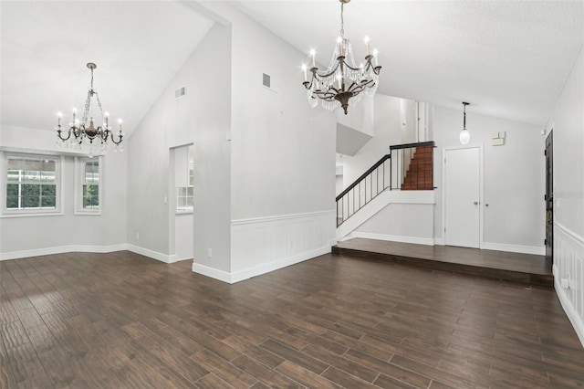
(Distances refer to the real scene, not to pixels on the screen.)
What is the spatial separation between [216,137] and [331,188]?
2817 mm

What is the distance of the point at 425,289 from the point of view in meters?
3.92

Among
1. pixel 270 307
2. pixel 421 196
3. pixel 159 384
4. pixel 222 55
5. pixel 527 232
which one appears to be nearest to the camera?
pixel 159 384

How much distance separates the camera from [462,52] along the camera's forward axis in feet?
10.2

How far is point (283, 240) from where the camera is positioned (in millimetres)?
5070

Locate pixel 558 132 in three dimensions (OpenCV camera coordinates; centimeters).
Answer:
(334, -77, 363)

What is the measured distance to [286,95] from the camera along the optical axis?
508cm

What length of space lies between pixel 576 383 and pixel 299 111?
4.76 meters

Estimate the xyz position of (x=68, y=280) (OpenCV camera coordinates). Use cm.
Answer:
(-332, 128, 432)

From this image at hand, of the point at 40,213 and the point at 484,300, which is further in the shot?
the point at 40,213

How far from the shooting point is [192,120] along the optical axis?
4875 millimetres

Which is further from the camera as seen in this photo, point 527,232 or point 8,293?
point 527,232

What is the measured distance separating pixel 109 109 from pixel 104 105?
113mm

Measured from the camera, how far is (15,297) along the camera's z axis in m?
3.68

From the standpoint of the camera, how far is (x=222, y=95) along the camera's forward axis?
4.30 metres

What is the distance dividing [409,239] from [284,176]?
140 inches

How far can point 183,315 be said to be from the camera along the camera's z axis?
312 centimetres

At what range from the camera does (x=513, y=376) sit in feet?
6.81

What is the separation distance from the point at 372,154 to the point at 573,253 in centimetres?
559

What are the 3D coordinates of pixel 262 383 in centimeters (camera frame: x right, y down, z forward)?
(-21, 131, 201)

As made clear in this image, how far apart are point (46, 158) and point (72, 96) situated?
2087mm

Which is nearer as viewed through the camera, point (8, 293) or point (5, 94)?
point (8, 293)

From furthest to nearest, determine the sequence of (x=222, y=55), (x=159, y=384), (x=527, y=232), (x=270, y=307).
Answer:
(x=527, y=232) > (x=222, y=55) > (x=270, y=307) > (x=159, y=384)
